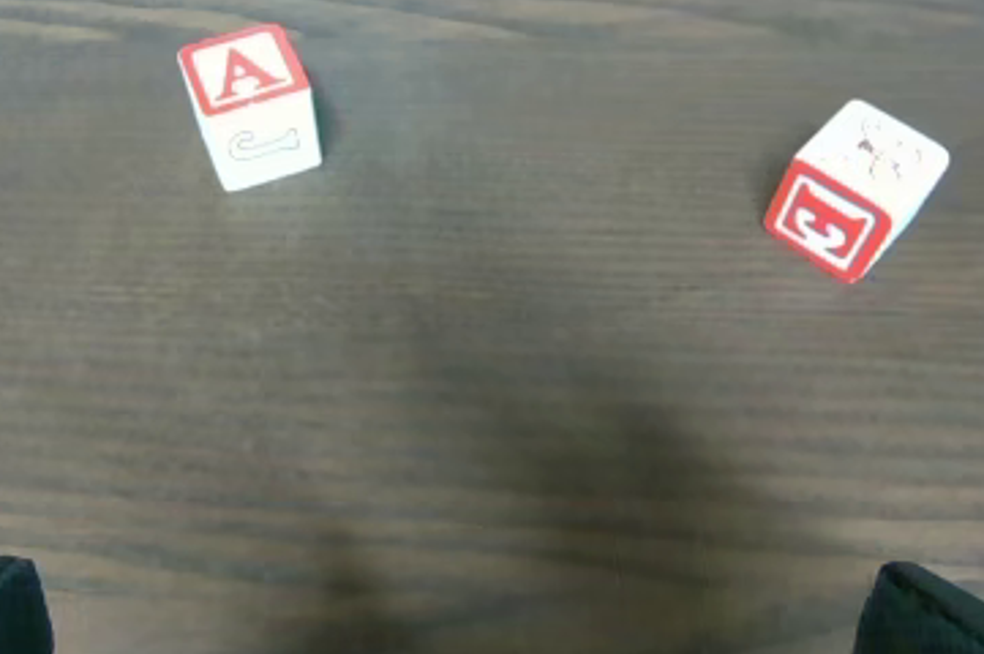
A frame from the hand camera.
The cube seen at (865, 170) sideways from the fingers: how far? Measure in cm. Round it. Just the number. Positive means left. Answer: -11
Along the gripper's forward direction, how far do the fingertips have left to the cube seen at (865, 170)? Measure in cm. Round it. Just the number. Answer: 14
